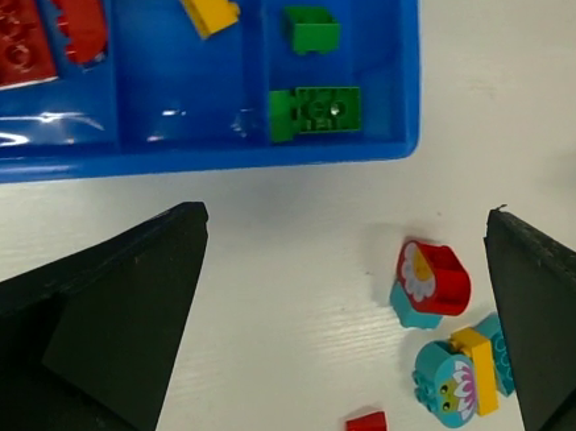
If the robot exchanged the positions of the green square brick near [313, 30] and the yellow brick near [467, 340], would the yellow brick near [467, 340] appear on the left or right of the green square brick near [313, 30]? left
If the aim is to nudge the yellow brick near [467, 340] so it ends up further from the green square brick near [313, 30], should the gripper contact the yellow brick near [467, 340] on its right or left side from the camera's perspective? left
Counting pixel rows from the top of the image, which of the green square brick near [313, 30] or the yellow brick near [467, 340] has the higher row index? the yellow brick
